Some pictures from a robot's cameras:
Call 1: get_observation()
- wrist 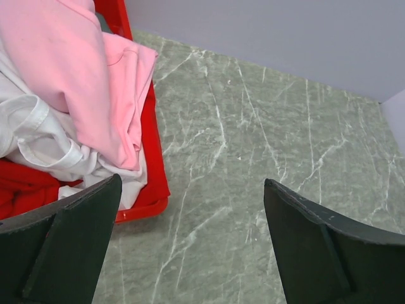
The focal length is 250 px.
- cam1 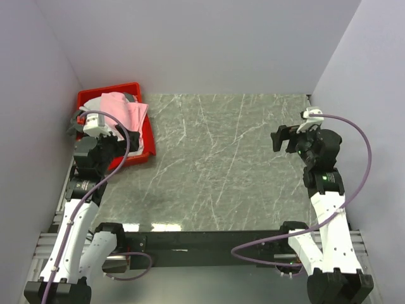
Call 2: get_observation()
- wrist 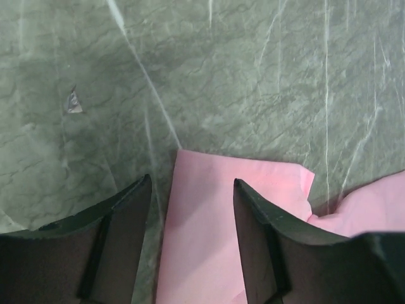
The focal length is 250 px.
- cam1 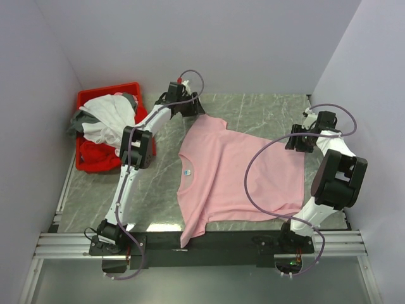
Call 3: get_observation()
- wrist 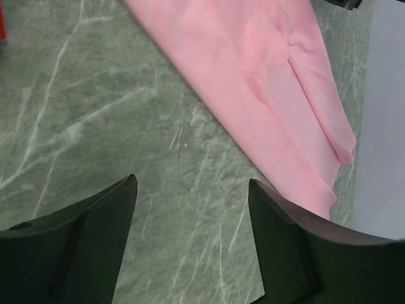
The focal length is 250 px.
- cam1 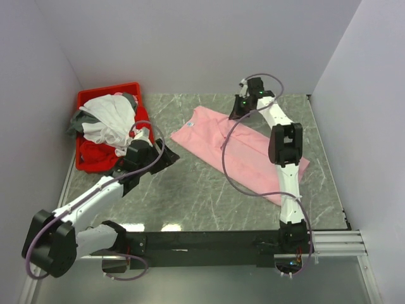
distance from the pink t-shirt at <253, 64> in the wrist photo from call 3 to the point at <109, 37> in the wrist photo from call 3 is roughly 20 centimeters
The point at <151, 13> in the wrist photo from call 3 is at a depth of 24 centimeters.
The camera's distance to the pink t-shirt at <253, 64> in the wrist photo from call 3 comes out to 34 centimeters.
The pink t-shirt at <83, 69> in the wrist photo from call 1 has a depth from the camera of 29 centimeters.
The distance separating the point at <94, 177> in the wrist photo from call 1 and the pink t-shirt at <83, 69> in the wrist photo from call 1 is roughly 13 centimeters.
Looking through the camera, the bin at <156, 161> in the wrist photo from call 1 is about 34 centimeters away.
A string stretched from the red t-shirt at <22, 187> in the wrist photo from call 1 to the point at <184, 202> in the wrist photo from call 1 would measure 23 centimeters.
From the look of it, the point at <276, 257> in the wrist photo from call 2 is 6 centimeters from the camera.
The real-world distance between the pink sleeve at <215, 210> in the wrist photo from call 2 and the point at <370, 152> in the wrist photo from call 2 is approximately 26 centimeters.
